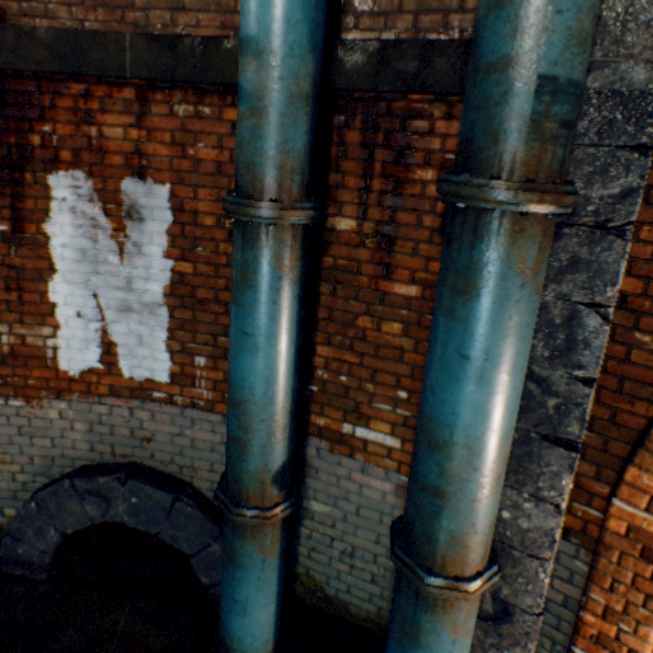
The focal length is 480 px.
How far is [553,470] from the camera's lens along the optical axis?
282 centimetres

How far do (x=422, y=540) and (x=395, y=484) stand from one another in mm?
726

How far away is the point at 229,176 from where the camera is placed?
128 inches

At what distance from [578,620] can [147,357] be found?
3.34 metres

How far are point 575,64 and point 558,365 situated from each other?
58.5 inches

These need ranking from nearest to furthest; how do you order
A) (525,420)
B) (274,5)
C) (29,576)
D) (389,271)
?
(274,5) → (525,420) → (389,271) → (29,576)

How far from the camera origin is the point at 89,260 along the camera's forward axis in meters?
3.61

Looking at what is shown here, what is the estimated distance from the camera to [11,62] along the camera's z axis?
120 inches

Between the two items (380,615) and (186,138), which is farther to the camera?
(380,615)

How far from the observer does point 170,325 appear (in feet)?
12.2

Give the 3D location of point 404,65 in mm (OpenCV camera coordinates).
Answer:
(440, -1482, 2599)

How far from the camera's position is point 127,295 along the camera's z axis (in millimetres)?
3690

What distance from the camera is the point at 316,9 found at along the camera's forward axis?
2342 mm

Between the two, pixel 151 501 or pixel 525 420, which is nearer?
pixel 525 420

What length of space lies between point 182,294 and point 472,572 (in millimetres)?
2596

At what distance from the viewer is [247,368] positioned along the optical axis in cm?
299

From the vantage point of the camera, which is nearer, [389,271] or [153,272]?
[389,271]

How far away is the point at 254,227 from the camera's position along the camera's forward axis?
268cm

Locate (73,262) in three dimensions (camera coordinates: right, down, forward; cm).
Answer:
(-193, -50, 363)

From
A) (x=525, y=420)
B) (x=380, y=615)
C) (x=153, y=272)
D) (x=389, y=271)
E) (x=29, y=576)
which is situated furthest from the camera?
(x=29, y=576)

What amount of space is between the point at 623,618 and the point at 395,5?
3.69 m

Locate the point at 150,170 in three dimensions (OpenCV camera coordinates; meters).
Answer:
(-1.26, -1.12, 3.33)

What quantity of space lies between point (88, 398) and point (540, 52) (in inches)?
155
